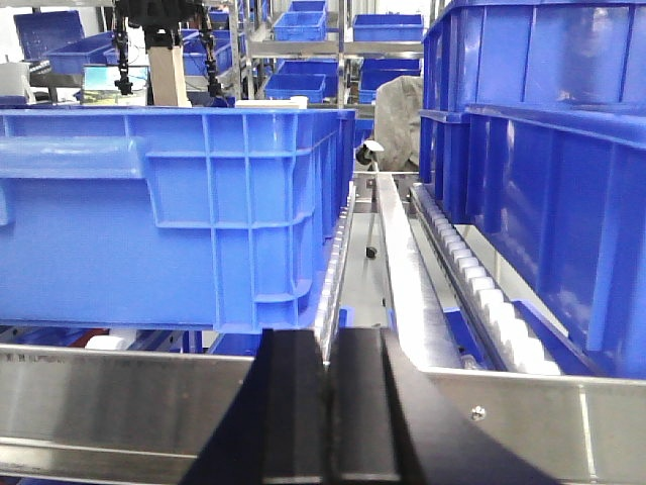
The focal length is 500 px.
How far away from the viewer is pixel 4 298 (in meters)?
0.352

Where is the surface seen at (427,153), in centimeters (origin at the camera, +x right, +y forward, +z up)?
(21.6, 101.2, 15.0)

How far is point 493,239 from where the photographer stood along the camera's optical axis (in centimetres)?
58.7

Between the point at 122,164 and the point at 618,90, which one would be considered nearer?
the point at 122,164

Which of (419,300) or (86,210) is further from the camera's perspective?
(419,300)

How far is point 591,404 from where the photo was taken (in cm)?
27.6

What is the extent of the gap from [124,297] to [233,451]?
32.9cm

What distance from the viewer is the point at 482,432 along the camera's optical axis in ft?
0.241

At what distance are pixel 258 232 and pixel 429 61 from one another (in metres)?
0.763

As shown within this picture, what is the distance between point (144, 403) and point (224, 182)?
14.2 centimetres

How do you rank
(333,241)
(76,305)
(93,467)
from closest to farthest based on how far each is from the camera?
(93,467), (76,305), (333,241)

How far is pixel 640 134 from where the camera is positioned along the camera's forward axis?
0.861ft

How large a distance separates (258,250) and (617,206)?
0.221 m

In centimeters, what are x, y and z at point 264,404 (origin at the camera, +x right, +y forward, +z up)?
(-0.9, 8.2, -2.9)

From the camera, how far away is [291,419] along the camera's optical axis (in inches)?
3.03

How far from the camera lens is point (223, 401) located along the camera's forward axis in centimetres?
29.7

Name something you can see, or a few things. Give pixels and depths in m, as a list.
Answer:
- steel rail [121,399]: 0.297 m
- blue bin [172,212]: 0.321 m

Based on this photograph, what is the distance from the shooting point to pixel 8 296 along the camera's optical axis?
36.4 cm
